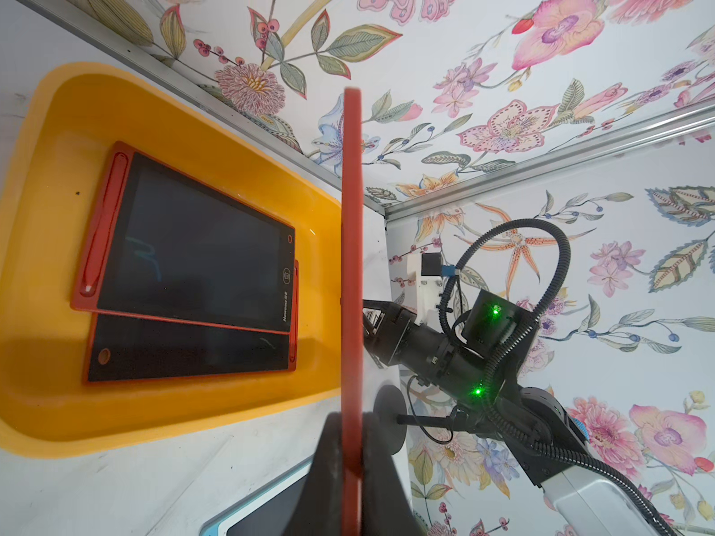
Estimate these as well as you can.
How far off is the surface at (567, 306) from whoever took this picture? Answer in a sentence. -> Along the camera's viewing axis, the surface at (567, 306) is 0.581m out.
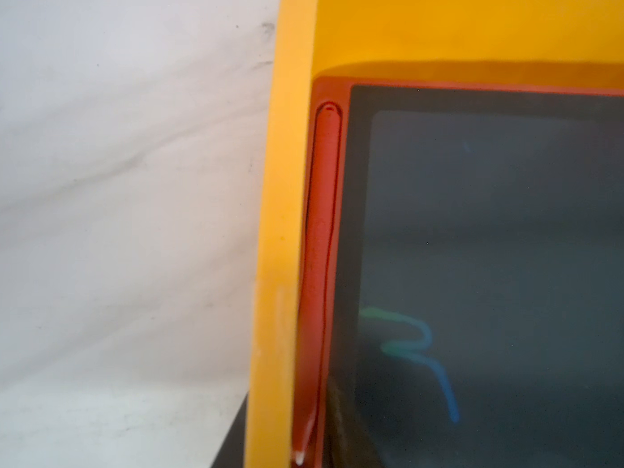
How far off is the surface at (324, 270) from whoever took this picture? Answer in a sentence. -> Along the camera's viewing axis, the surface at (324, 270) is 0.118m out.
